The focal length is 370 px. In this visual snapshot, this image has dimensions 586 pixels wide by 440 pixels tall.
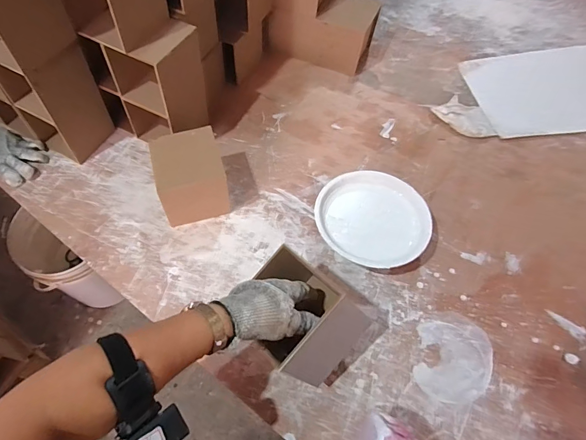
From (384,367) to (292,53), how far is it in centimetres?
67.6

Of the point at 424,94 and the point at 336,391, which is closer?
the point at 336,391

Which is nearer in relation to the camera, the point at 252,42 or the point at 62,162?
the point at 62,162

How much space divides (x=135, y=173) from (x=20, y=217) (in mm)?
608

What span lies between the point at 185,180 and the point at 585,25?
1.00 meters

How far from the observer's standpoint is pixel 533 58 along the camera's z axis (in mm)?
883

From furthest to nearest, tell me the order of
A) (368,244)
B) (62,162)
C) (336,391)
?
(62,162), (368,244), (336,391)

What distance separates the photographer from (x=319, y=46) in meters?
0.82

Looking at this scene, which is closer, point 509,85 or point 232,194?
point 232,194

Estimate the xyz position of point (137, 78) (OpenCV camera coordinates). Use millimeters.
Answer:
(-283, -256, 626)

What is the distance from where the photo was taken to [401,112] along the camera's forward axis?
801 millimetres

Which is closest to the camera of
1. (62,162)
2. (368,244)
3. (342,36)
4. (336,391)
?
(336,391)

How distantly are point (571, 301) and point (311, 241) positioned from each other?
1.259 ft

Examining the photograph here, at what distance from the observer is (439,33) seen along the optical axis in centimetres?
92.8

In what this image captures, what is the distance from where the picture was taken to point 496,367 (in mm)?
565

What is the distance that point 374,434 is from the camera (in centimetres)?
39.6

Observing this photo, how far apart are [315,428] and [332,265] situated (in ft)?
0.76

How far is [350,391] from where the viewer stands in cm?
52.8

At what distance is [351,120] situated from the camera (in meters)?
0.78

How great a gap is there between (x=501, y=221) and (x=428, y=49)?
45.1 centimetres

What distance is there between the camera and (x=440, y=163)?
73.6 centimetres

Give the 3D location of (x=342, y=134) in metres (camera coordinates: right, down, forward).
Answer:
(0.094, -0.175, 0.767)

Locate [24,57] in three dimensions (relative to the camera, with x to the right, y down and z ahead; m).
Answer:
(-0.394, -0.239, 0.480)
